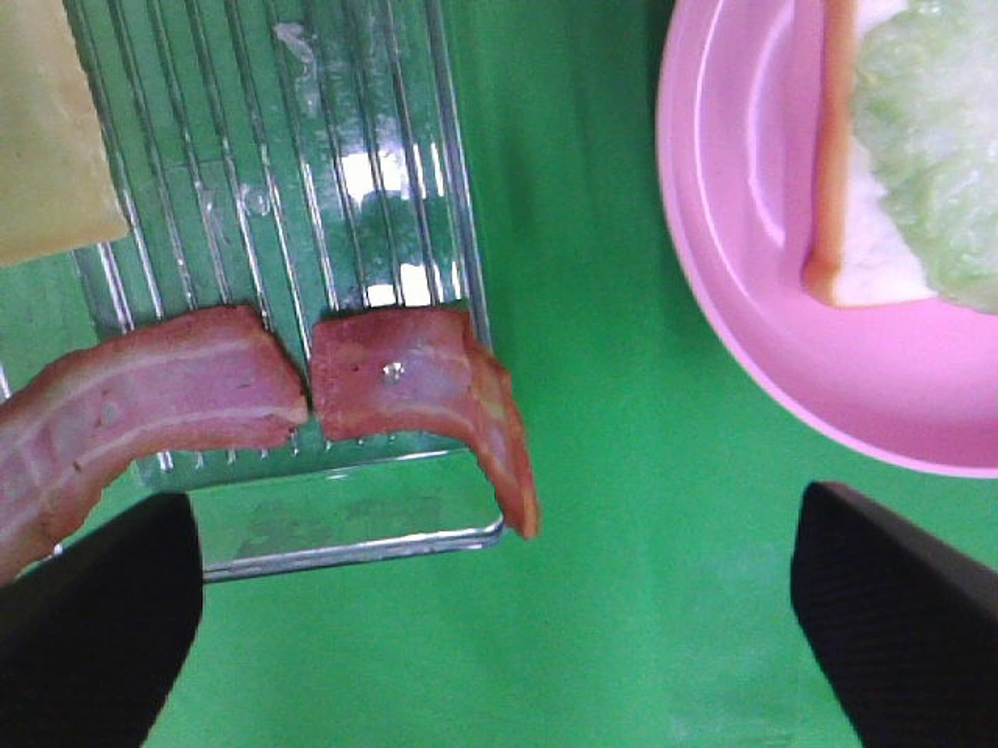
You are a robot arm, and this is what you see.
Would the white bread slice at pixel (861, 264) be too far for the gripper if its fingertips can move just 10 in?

no

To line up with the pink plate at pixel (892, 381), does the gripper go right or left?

right

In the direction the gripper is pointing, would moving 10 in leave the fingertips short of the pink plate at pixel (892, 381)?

no

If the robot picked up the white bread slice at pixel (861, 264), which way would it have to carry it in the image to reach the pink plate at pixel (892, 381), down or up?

down

